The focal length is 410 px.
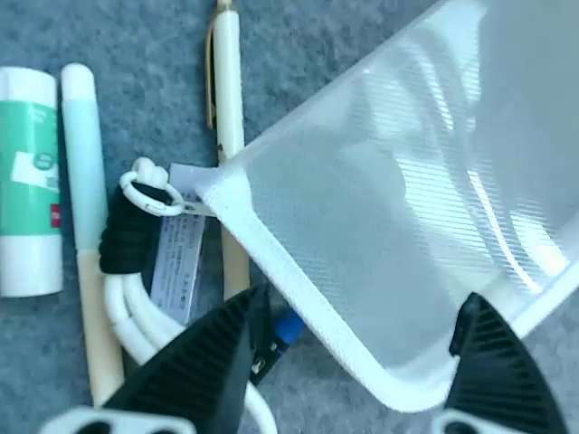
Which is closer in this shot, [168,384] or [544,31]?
[168,384]

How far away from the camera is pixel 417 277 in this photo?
0.17 m

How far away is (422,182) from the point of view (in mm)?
170

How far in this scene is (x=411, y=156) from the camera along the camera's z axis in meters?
0.17

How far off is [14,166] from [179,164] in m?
0.06

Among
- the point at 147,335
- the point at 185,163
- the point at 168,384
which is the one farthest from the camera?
the point at 185,163

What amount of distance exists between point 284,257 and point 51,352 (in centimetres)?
10.2

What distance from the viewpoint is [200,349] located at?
3.78 inches

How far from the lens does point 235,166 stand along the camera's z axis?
14.6cm

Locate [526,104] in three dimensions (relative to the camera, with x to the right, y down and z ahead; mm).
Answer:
(101, -50, 183)

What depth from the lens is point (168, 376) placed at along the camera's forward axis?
87 millimetres

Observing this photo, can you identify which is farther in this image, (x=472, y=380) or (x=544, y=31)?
(x=544, y=31)

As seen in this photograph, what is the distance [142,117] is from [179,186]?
0.04 metres

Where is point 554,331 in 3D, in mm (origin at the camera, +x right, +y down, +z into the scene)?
(117, 53, 189)

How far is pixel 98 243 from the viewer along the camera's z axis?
0.502 feet

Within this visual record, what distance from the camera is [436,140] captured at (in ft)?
0.57

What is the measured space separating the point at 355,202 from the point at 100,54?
0.378 ft

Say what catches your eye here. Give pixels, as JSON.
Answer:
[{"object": "bundled cord", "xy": [128, 308]}, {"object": "mesh pouch", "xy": [407, 181]}]
